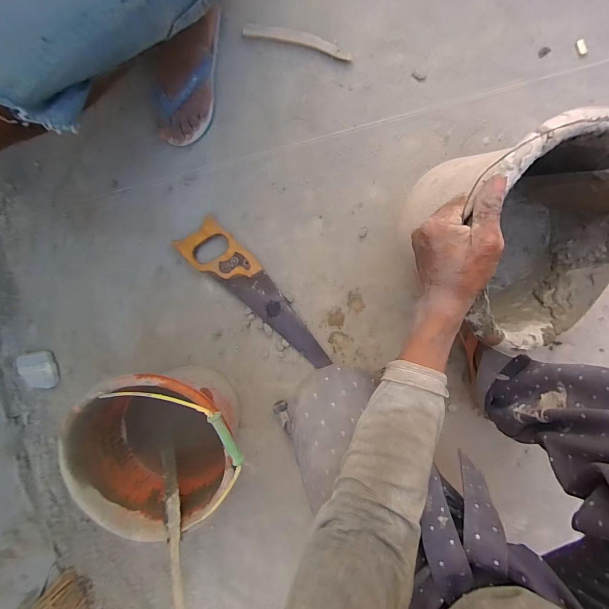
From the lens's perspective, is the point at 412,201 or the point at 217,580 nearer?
the point at 412,201

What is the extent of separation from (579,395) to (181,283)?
66.3 cm

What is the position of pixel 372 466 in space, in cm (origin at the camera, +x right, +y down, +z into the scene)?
(6.5, 15.5, 31.3)

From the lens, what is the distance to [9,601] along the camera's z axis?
0.667 m

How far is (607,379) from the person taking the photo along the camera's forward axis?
33.8cm

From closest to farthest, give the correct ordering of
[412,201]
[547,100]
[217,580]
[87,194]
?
1. [412,201]
2. [547,100]
3. [87,194]
4. [217,580]

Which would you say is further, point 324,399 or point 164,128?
point 164,128

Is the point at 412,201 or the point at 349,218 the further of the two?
the point at 349,218

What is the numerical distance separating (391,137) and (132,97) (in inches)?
20.76

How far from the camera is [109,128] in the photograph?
653mm

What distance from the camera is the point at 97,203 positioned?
0.661 metres

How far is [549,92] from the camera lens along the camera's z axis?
54.8cm

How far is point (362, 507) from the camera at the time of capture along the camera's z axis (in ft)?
0.977

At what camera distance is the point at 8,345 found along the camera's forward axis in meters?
0.723

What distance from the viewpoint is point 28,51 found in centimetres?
32.4

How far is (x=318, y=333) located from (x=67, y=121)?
0.483 metres

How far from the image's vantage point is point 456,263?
0.302 metres

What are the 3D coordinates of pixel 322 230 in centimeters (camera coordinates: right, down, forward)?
(3.4, -14.1, 61.8)

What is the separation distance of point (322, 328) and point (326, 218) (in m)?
0.210

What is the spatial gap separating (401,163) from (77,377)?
810 millimetres

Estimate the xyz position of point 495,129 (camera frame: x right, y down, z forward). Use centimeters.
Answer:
(32.9, -30.1, 56.1)

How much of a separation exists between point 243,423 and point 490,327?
51.0 cm

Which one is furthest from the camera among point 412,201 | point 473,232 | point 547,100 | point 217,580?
point 217,580
